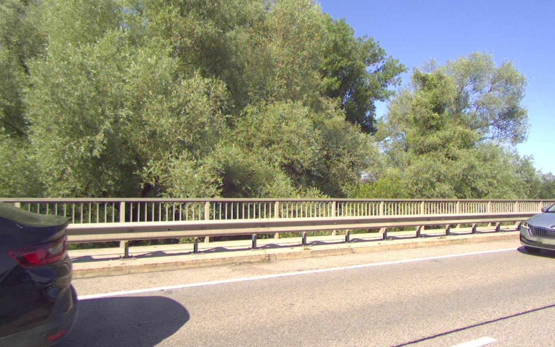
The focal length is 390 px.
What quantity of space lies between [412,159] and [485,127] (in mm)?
10954

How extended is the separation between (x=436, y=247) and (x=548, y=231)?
7.95ft

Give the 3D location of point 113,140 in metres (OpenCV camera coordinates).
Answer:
(-5.14, -0.99, 12.03)

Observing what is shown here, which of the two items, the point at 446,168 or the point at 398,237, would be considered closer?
the point at 398,237

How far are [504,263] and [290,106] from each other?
1129 centimetres

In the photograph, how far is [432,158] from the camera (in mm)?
25525

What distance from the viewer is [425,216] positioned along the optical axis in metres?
10.9

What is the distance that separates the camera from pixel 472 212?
580 inches

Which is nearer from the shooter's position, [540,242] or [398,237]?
[540,242]

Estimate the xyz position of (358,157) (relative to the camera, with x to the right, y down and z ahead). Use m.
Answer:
(4.96, -0.94, 24.34)

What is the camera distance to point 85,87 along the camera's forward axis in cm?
1061

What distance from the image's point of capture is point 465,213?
38.9 feet

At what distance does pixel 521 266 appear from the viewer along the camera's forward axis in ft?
26.5

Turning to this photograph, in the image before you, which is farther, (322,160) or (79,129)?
(322,160)

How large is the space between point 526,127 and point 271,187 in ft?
93.9

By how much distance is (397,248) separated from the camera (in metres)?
9.87

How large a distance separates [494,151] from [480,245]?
2084cm

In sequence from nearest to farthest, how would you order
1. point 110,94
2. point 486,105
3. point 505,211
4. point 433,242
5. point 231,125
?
point 433,242 < point 110,94 < point 505,211 < point 231,125 < point 486,105

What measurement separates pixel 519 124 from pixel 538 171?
157 inches

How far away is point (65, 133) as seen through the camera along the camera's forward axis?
417 inches

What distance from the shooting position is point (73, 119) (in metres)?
10.1

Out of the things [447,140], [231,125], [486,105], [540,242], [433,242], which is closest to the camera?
[540,242]

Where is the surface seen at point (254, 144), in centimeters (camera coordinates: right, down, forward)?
(-103, -118, 1683)
